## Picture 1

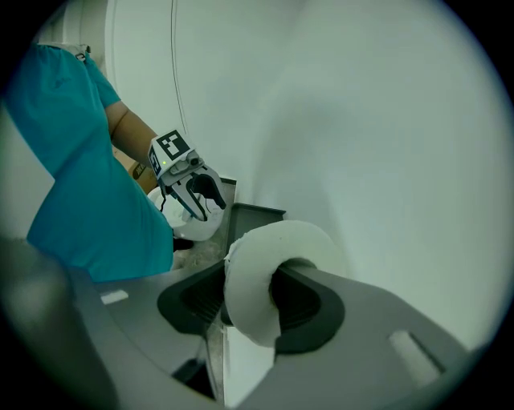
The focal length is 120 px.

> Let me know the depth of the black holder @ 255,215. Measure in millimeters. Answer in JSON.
{"result_mm": 206}
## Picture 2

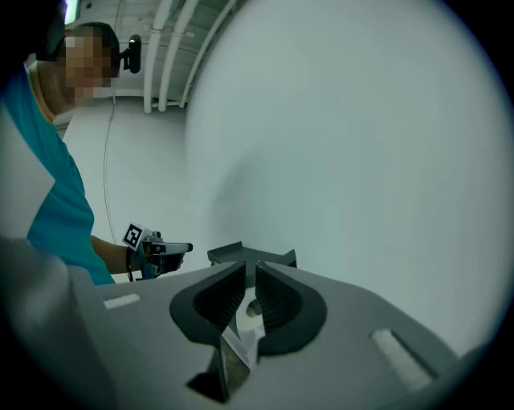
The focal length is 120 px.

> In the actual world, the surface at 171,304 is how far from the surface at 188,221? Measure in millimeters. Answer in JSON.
{"result_mm": 1207}
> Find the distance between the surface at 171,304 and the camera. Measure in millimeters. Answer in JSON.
{"result_mm": 40}
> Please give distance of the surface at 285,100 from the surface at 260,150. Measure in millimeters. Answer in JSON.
{"result_mm": 120}
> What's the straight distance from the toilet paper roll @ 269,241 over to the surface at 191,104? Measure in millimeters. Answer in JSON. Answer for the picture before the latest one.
{"result_mm": 1211}
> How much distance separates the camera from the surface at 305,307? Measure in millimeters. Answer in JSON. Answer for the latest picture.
{"result_mm": 44}
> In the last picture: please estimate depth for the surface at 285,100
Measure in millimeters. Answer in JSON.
{"result_mm": 199}
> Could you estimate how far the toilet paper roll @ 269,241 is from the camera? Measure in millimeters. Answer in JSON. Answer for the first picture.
{"result_mm": 92}
